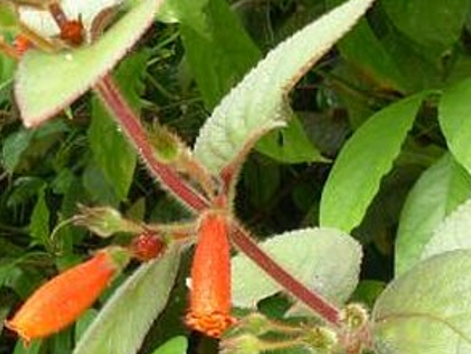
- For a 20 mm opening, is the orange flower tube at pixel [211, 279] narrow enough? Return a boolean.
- true
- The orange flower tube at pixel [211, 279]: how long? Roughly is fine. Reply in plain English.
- Best guess, 27 mm.
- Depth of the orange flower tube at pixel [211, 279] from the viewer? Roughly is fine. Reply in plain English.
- It's 342 mm away.
